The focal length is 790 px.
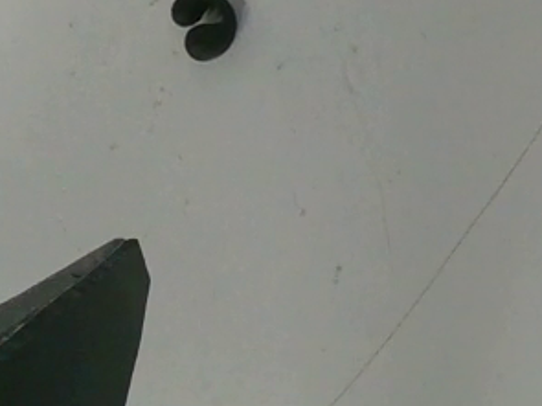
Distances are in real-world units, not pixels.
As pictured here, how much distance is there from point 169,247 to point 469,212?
0.12m

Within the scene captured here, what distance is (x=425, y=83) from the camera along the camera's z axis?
27.0cm

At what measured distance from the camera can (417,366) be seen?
0.957 feet

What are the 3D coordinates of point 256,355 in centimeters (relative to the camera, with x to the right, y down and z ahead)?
(-0.5, 6.1, 32.2)

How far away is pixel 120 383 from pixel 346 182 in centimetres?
16.6

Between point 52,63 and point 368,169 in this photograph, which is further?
point 52,63

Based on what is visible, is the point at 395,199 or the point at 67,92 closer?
the point at 395,199

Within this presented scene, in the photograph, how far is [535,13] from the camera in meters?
0.25

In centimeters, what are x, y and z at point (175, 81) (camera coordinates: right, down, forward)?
(-3.7, -4.8, 31.4)

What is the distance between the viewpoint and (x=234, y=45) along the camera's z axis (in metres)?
0.30

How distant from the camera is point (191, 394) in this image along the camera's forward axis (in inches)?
13.38

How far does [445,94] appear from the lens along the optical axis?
10.54 inches

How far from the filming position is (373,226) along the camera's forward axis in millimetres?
289

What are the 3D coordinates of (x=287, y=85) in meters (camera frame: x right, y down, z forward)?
(0.007, -0.044, 0.294)

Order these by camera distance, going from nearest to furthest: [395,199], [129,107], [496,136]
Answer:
[496,136], [395,199], [129,107]

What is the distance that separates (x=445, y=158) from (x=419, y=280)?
0.05 m

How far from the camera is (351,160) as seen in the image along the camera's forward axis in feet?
0.94

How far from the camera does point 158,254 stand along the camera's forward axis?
0.33 meters

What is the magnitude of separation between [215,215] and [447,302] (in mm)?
97

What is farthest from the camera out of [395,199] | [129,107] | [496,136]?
[129,107]

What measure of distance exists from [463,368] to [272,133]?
11.2 cm

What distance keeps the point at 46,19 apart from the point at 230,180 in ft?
0.35

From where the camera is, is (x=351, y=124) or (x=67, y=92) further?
(x=67, y=92)
